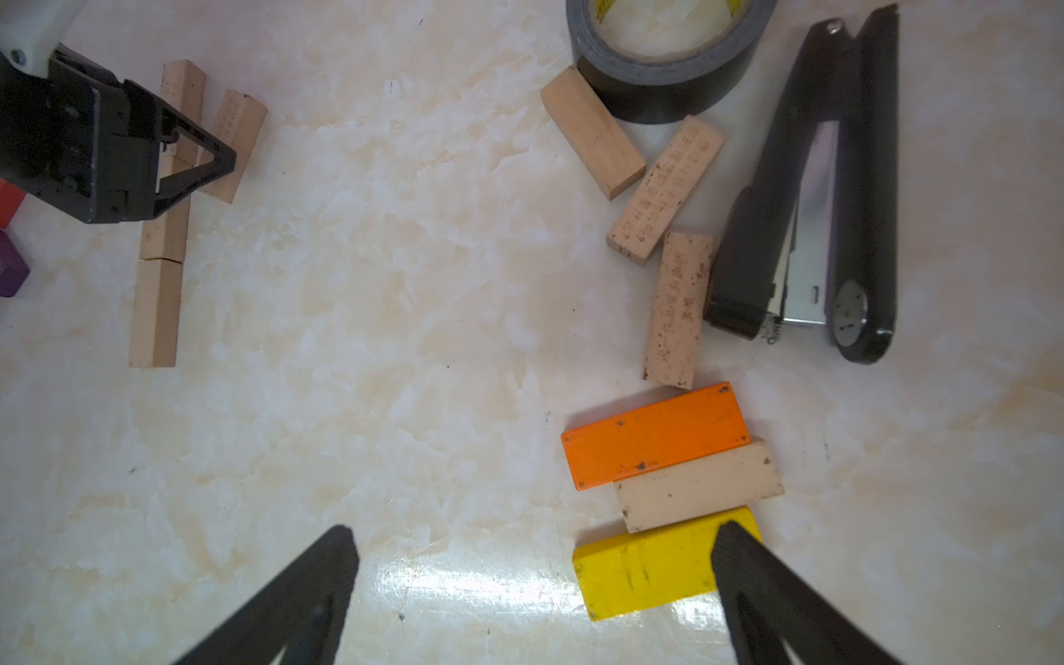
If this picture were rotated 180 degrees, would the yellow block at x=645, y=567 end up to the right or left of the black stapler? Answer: Right
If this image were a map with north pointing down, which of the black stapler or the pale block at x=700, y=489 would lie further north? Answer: The pale block
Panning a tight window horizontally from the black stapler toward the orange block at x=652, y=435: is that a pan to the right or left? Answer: Left
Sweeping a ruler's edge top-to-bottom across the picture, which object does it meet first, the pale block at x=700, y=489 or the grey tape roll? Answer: The grey tape roll
